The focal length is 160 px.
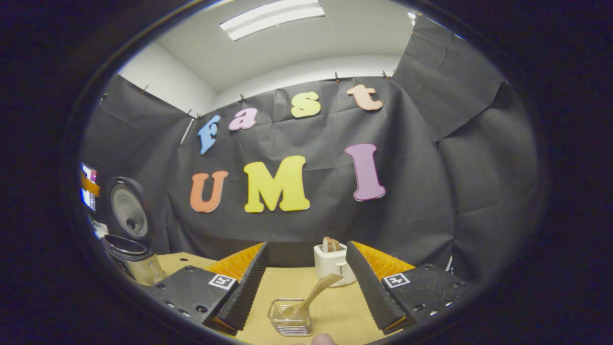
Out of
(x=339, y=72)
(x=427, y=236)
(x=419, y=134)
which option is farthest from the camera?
(x=339, y=72)

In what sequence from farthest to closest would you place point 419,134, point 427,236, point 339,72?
point 339,72 → point 419,134 → point 427,236

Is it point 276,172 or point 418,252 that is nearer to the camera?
point 418,252

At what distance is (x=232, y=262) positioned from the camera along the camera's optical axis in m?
0.099

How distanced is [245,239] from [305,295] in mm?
467

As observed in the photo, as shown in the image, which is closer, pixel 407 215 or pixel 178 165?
pixel 407 215

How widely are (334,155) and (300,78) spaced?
5.628 feet

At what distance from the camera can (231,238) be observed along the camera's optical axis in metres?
0.749

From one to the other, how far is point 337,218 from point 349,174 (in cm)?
23.2

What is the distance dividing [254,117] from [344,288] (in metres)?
1.242

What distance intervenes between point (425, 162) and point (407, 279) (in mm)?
774

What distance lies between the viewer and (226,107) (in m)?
1.159

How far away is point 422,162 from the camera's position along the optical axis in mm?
600

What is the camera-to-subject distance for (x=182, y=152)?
105.5 cm

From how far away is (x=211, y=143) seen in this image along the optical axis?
1.027 m

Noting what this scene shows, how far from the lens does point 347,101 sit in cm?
84.4

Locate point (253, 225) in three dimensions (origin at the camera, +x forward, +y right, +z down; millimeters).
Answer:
(750, -263, 222)

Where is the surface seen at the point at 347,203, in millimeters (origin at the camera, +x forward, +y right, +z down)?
(671, 190, 79)

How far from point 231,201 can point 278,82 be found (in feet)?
6.379

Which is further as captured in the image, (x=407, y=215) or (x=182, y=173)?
(x=182, y=173)

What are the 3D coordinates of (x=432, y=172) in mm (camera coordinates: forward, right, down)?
(572, 614, -82)

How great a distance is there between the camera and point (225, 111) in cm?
113.8

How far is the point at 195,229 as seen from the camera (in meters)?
0.813
